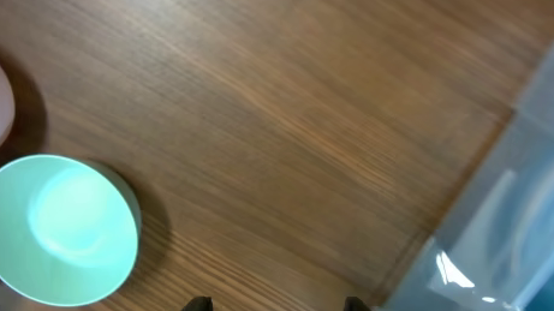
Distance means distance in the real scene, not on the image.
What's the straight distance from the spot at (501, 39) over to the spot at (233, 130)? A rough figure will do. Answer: ~9 inches.
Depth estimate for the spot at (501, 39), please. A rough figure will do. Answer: ~12 inches.
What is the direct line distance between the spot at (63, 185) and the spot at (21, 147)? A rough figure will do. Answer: ~2 inches.
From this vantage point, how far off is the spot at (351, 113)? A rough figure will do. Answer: ~12 inches.
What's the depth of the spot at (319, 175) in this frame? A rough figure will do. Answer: ~13 inches.
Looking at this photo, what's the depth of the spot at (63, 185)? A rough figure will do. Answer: ~13 inches.
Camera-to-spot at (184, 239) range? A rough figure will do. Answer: ~13 inches.
